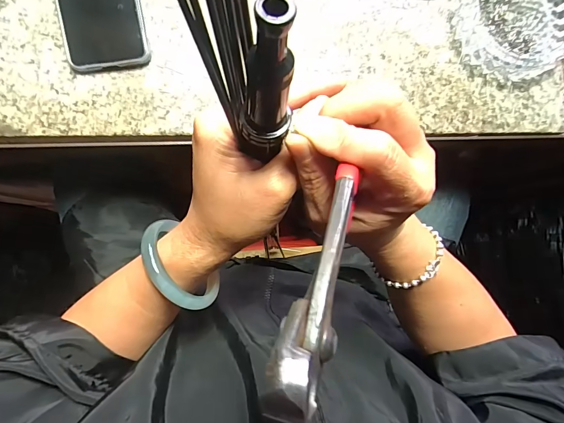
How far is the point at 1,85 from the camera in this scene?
1.039 ft

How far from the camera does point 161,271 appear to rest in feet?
0.717

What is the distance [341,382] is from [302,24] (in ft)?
1.094

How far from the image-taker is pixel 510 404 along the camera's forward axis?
0.251 meters

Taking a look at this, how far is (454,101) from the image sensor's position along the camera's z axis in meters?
0.365

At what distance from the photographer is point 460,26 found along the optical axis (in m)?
0.353

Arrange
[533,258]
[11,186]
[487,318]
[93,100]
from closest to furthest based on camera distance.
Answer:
[487,318] → [93,100] → [11,186] → [533,258]

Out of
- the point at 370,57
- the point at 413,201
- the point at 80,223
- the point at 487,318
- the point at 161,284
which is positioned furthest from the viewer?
the point at 80,223

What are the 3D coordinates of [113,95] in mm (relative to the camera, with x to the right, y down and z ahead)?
(-162, -112, 327)

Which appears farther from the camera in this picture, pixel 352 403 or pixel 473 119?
pixel 473 119

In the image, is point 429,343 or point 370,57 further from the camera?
point 370,57

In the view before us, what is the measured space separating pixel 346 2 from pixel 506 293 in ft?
3.235

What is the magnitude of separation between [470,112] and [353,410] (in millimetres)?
310

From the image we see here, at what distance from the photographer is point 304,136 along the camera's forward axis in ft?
0.531

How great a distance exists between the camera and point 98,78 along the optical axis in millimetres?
326

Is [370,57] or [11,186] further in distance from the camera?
[11,186]

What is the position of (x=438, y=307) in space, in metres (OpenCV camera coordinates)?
(0.122, 0.074, 0.271)

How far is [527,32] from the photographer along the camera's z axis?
1.207ft

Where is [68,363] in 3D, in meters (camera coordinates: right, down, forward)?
(-0.150, 0.106, 0.238)

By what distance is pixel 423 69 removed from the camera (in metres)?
0.363

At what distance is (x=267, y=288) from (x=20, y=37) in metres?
0.355

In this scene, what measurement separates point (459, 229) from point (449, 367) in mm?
289
